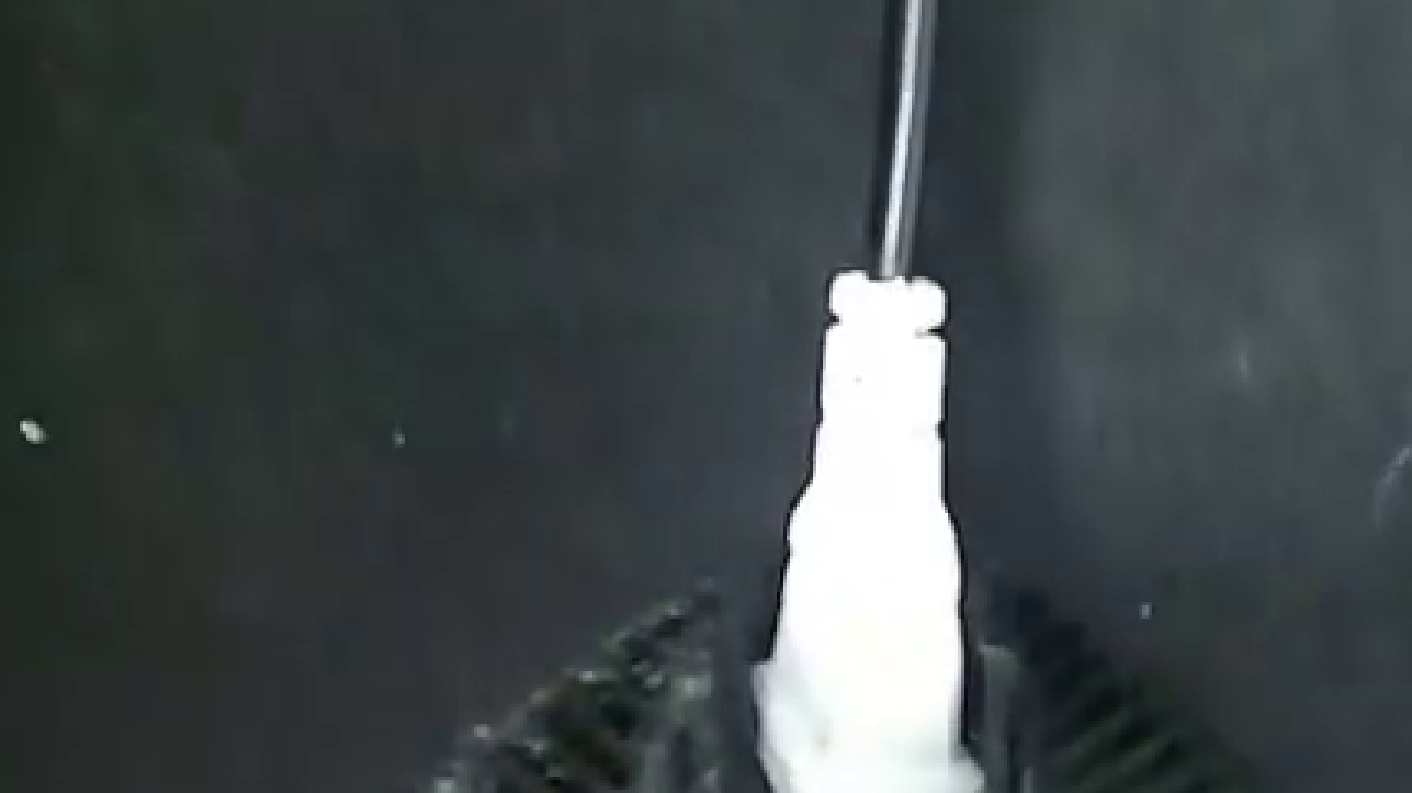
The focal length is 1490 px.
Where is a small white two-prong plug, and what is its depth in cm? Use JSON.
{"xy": [870, 511], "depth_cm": 11.3}
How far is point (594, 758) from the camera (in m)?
0.11
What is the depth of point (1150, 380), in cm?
12.1
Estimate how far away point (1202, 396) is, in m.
0.12
